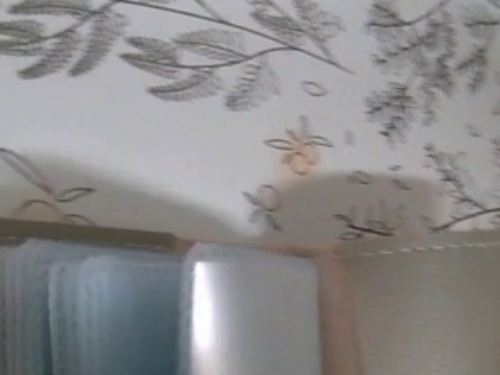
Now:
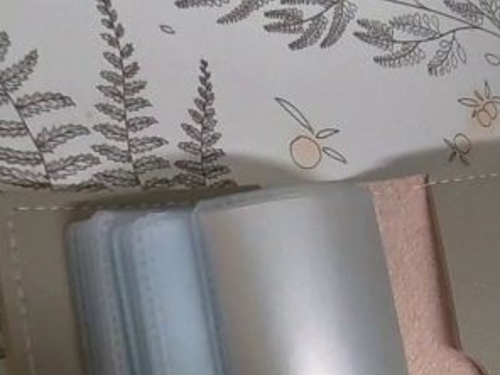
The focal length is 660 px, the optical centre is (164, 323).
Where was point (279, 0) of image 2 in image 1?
[7, 9]
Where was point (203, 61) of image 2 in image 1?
out of view
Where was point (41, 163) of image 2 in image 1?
out of view
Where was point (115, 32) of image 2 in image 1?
out of view
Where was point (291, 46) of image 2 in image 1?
[23, 74]
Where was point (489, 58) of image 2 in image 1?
[308, 88]
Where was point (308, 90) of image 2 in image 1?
[47, 135]
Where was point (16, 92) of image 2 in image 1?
out of view
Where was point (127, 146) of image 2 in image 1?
out of view
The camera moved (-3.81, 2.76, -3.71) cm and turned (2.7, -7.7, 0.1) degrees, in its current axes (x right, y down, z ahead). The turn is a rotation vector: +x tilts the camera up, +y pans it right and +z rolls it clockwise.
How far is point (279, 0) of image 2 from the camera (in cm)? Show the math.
Same point in image 1: (7, 9)
Lens distortion: small
Without the rotation = (7, 9) rotated by (-2.7, 7.7, -0.1) degrees = (100, 53)
Parallax in x = 100 - 279 = -179 px
Pixels from centre = 100 - 164 = -64 px
Depth = (focal length * move right - pixels from centre * move ahead) / parallax = (660 * (-3.81) - (-64) * (-3.71)) / (-179) = (-2514.6 - 237.44) / (-179) = -2752.04 / (-179) = 15.4 cm
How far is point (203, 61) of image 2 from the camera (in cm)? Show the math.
Same point in image 1: out of view, so can't triangulate
Depth ≈ 14.1 cm
